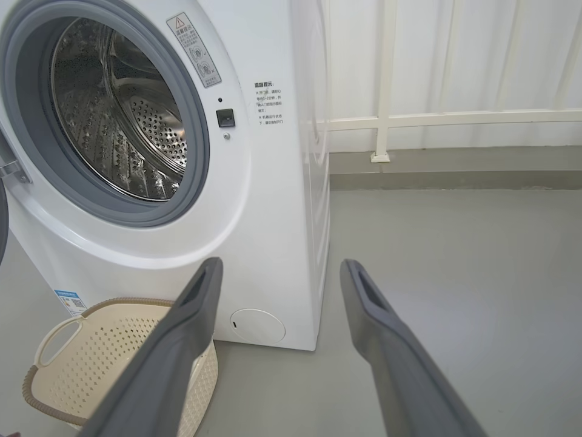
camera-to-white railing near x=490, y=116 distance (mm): 1021
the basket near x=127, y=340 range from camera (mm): 570
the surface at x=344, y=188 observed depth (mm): 1129
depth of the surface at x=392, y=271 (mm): 740
